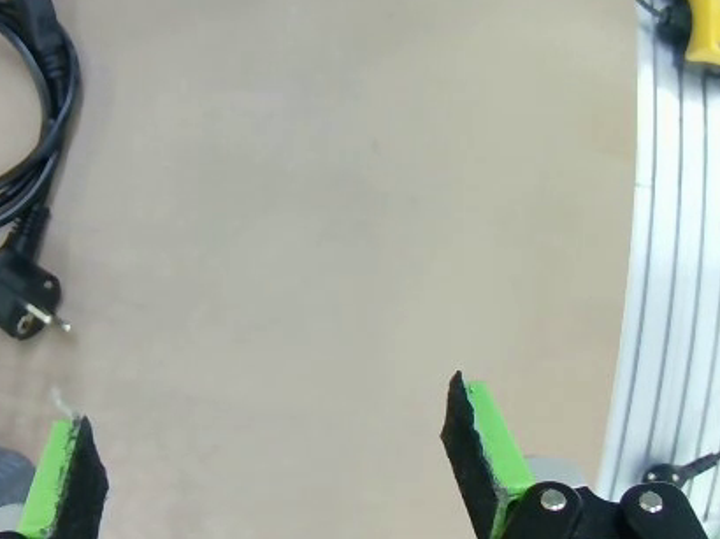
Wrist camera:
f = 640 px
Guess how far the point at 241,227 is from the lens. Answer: 0.320 m.
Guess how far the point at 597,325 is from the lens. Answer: 0.348 m.
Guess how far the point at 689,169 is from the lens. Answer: 0.522 m.
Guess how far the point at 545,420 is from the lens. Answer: 0.341 m.
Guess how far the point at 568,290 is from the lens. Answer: 0.346 m.
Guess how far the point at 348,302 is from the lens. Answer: 0.326 m.
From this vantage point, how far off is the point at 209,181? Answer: 0.318 m.
